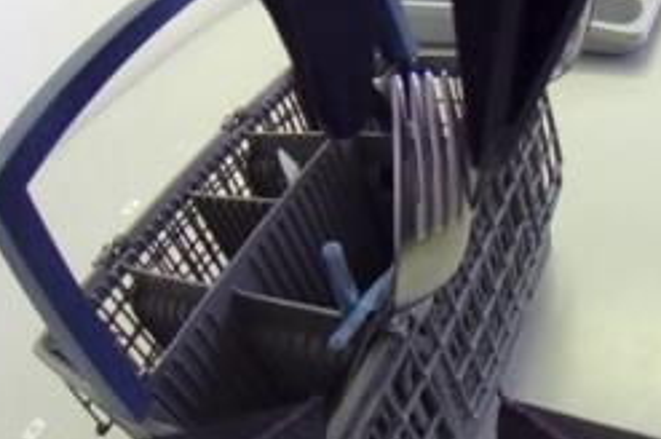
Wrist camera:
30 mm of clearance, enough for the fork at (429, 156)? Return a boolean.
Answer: True
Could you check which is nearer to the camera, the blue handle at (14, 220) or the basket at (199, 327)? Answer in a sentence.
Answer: Comparing the blue handle at (14, 220) with the basket at (199, 327), the nearer to the camera is the blue handle.
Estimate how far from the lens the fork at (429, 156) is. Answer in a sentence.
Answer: The range from the camera to the fork at (429, 156) is 150 mm.
